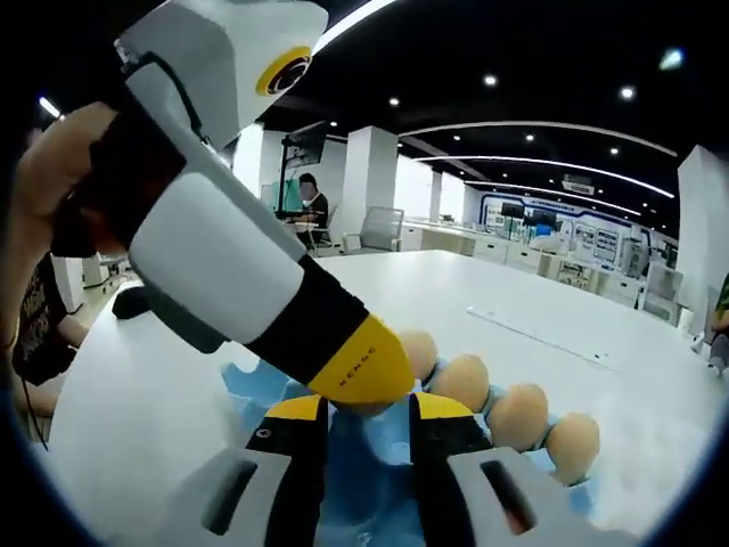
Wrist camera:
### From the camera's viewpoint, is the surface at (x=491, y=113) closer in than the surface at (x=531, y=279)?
no

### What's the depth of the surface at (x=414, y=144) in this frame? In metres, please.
4.83

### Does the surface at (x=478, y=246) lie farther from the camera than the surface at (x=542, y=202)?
no

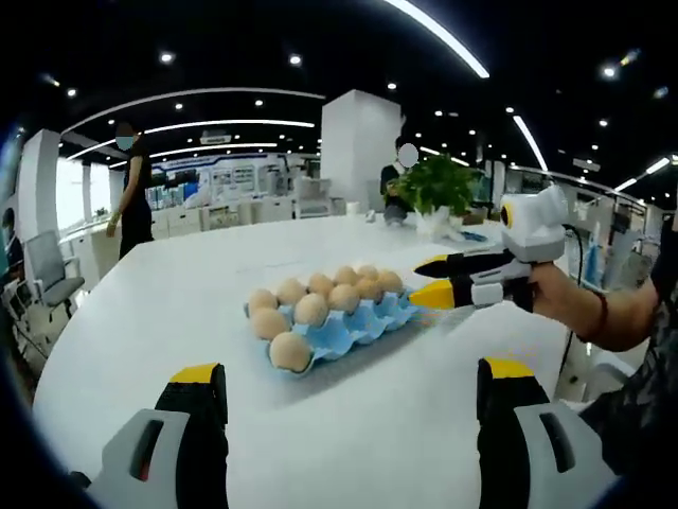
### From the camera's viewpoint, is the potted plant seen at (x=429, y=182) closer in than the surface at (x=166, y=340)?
no

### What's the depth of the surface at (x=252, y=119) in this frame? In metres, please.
4.19

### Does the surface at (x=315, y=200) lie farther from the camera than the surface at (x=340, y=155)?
no

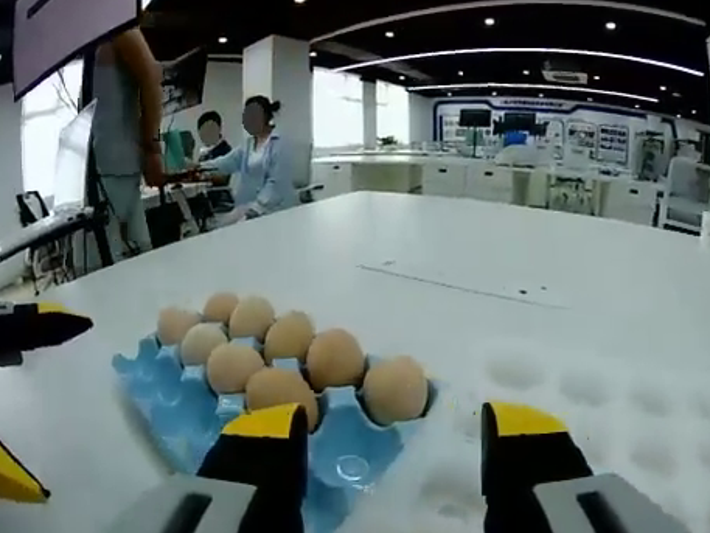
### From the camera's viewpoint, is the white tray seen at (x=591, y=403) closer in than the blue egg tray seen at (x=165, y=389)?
yes

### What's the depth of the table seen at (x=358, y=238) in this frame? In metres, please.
0.63

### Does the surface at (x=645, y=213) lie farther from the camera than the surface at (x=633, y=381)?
yes

